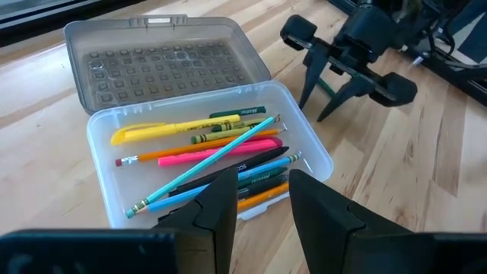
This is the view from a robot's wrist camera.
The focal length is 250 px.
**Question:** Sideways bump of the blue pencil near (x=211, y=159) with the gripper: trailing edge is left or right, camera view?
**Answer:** Right.

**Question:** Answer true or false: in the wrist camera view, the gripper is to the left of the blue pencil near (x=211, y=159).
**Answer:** False.

